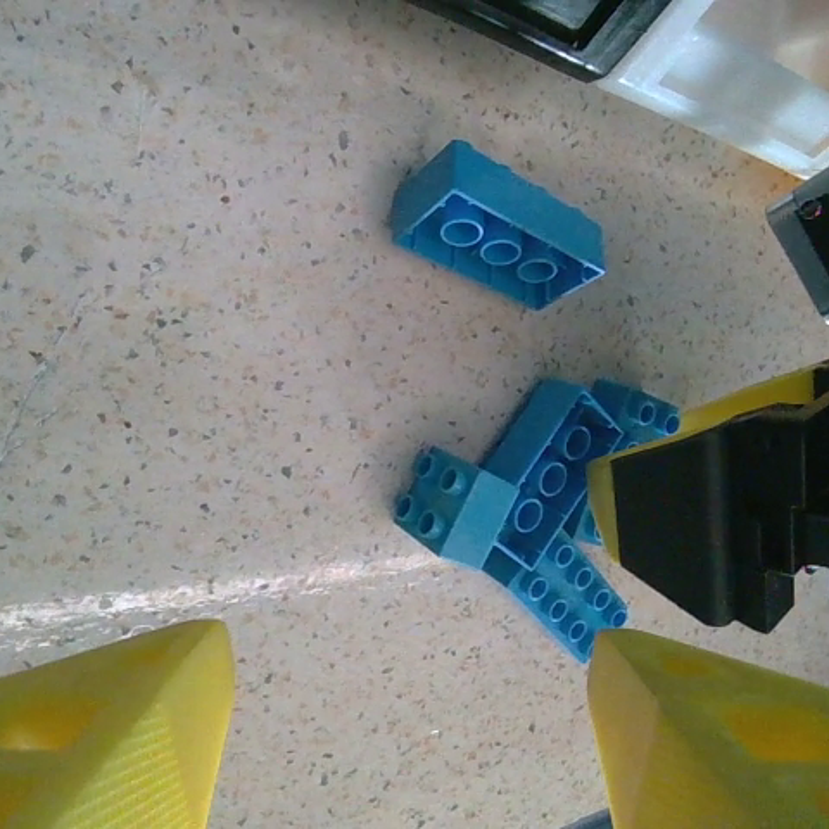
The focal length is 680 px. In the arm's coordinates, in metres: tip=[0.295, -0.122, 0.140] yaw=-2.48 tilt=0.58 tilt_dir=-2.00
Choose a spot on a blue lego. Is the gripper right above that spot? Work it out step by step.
Blue lego: at (467, 215)
Going straight down, the gripper lands at: (199, 446)
Offset right in the image ≈ 0.076 m
Offset up in the image ≈ 0.069 m
Image right, in the arm's axes = (cos(yaw), sin(yaw)) = (cos(-2.48), sin(-2.48)) = (-0.789, -0.614)
Image up, in the arm's axes = (-sin(yaw), cos(yaw)) = (0.614, -0.789)
Move = offset right × image right + offset up × image up = 0.076 × (-0.789, -0.614) + 0.069 × (0.614, -0.789) = (-0.018, -0.101) m
Goal = tip + move = (0.295, -0.122) + (-0.018, -0.101) = (0.277, -0.223) m
Distance to move = √((-0.018)² + (-0.101)²) = 0.103 m
Lined up (within 0.02 m)? 0.103 ≥ 0.02, so no
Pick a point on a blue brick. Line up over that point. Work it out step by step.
Blue brick: at (456, 508)
Going straight down, the gripper lands at: (199, 446)
Offset right in the image ≈ 0.077 m
Offset up in the image ≈ -0.025 m
Image right, in the arm's axes = (cos(yaw), sin(yaw)) = (cos(-2.48), sin(-2.48)) = (-0.789, -0.614)
Image up, in the arm's axes = (-sin(yaw), cos(yaw)) = (0.614, -0.789)
Move = offset right × image right + offset up × image up = 0.077 × (-0.789, -0.614) + (-0.025) × (0.614, -0.789) = (-0.076, -0.028) m
Goal = tip + move = (0.295, -0.122) + (-0.076, -0.028) = (0.219, -0.150) m
Distance to move = √((-0.076)² + (-0.028)²) = 0.081 m
Lined up already (within 0.02 m)? 0.081 ≥ 0.02, so no
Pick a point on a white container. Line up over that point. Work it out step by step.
White container: at (798, 82)
Going straight down, the gripper lands at: (199, 446)
Offset right in the image ≈ 0.196 m
Offset up in the image ≈ 0.115 m
Image right, in the arm's axes = (cos(yaw), sin(yaw)) = (cos(-2.48), sin(-2.48)) = (-0.789, -0.614)
Image up, in the arm's axes = (-sin(yaw), cos(yaw)) = (0.614, -0.789)
Move = offset right × image right + offset up × image up = 0.196 × (-0.789, -0.614) + 0.115 × (0.614, -0.789) = (-0.084, -0.211) m
Goal = tip + move = (0.295, -0.122) + (-0.084, -0.211) = (0.211, -0.333) m
Distance to move = √((-0.084)² + (-0.211)²) = 0.227 m
Lined up already (within 0.02 m)? 0.227 ≥ 0.02, so no
